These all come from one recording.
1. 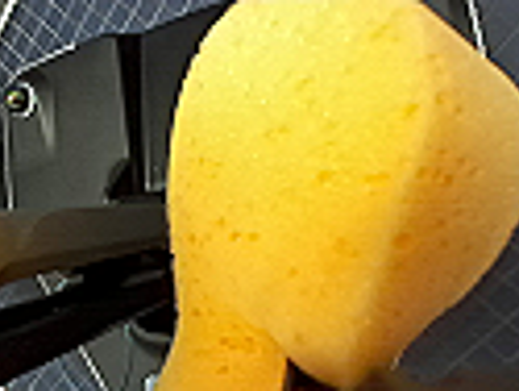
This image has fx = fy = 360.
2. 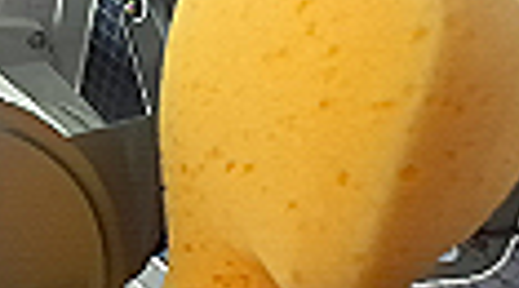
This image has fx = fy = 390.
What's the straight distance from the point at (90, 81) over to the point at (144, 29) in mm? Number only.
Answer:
662
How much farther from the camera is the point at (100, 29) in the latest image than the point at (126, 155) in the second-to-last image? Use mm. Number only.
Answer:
630
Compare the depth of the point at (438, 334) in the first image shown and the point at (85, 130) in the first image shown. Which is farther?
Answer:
point at (438, 334) in the first image shown
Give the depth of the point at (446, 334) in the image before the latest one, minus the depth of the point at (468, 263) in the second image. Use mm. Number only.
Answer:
216
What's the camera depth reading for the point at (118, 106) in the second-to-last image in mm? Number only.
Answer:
490
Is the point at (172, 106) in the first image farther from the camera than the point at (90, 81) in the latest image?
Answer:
no
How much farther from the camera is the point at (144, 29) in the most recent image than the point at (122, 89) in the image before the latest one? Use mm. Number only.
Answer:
149
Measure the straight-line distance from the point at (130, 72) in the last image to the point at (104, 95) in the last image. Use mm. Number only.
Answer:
157
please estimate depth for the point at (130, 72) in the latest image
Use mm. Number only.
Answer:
1105
